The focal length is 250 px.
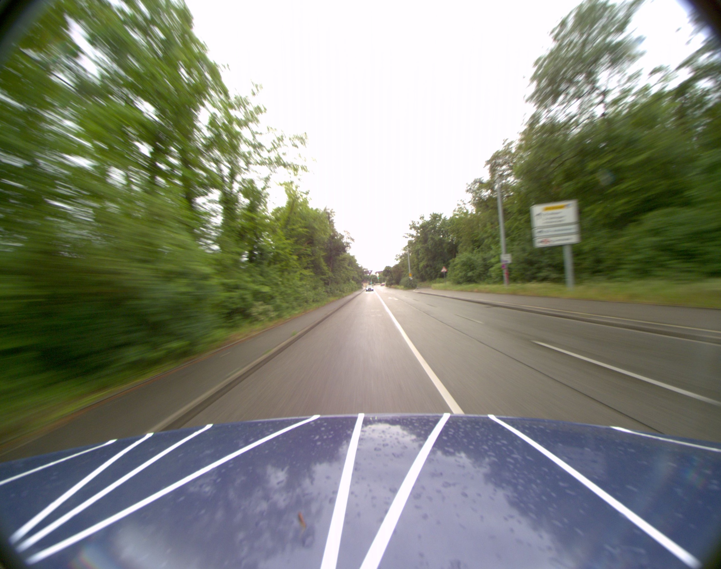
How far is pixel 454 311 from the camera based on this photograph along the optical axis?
13307mm

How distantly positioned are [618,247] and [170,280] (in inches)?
706

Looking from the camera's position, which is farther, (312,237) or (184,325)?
(312,237)

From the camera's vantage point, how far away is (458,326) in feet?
30.2

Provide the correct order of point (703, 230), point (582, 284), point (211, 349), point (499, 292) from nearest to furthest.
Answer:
1. point (211, 349)
2. point (703, 230)
3. point (582, 284)
4. point (499, 292)

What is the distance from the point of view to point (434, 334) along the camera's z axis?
315 inches

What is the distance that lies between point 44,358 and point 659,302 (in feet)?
52.2

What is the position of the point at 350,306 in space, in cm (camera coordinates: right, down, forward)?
(-88, 148, 1994)

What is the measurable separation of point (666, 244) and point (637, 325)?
226 inches

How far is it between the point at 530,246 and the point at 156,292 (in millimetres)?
21485

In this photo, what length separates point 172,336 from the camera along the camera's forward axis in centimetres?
502

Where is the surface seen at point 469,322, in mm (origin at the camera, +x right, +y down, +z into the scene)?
(4255, 1372, 9997)

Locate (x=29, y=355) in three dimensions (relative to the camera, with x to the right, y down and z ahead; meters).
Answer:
(-4.64, 0.95, 3.54)

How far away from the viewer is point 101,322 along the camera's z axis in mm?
4174

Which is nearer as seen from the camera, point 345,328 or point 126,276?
point 126,276

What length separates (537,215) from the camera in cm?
1344

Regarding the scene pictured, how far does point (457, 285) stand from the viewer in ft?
108

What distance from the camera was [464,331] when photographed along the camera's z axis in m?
8.27

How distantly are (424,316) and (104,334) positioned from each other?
10.7 metres

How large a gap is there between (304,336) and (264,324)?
196 centimetres

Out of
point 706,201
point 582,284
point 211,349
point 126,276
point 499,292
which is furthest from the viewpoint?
point 499,292

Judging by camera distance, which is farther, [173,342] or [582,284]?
[582,284]

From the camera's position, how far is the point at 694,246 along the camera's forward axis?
363 inches
